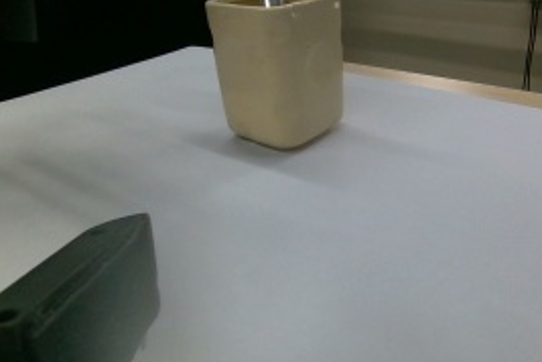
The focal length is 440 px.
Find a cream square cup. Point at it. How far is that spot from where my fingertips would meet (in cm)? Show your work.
Where the fingertips would meet: pixel (365, 224), depth ≈ 11.2 cm
Cream square cup: pixel (279, 43), depth ≈ 30.2 cm
Ahead = object depth − fingertip depth = 30.2 − 11.2 = 19.0 cm
Right of the fingertips ≈ -4.4 cm
Down from the fingertips ≈ -11.2 cm
Straight-line distance = √(ahead² + right² + down²) = √(19.0² + (-4.4)² + (-11.2)²) = 22.5 cm
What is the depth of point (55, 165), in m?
0.355
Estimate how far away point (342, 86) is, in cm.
36.3
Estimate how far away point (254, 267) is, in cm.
23.8
